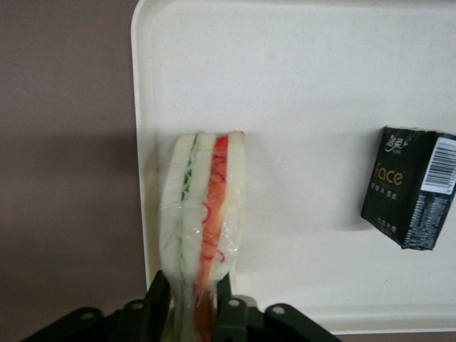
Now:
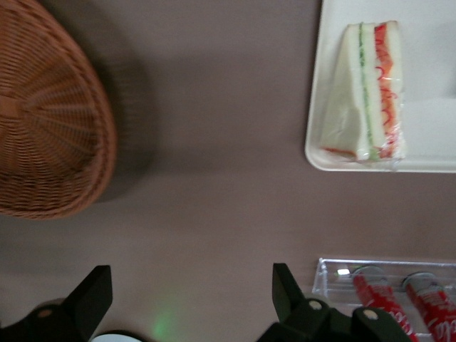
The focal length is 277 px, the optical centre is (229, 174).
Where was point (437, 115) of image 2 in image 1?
[327, 253]
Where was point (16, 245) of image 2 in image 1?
out of view
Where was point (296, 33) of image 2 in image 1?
[108, 143]
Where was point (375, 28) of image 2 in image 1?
[217, 139]
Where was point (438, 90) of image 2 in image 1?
[321, 222]
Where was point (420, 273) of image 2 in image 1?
out of view
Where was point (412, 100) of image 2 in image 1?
[289, 234]
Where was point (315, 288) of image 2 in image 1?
out of view
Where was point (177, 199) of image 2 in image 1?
out of view
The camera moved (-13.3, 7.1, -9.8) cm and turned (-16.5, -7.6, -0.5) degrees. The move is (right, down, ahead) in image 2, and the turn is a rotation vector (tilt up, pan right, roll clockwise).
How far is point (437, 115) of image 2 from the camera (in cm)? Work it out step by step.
Match in image 1: (327, 253)
Lens distortion: small
With the camera's turn undone = (327, 253) rotated by (16.5, 7.6, 0.5) degrees = (365, 174)
Shift in x = 365 - 437 = -72 px
Pixels from centre = 365 - 229 = 136 px
Depth = (focal length * move right - pixels from centre * move ahead) / shift = (277 * (-13.3) - 136 * (-9.8)) / (-72) = (-3684.1 - (-1332.8)) / (-72) = -2351.3 / (-72) = 32.7 cm
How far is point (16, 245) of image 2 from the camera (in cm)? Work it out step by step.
Match in image 1: out of view, so can't triangulate
Estimated depth: about 49.2 cm
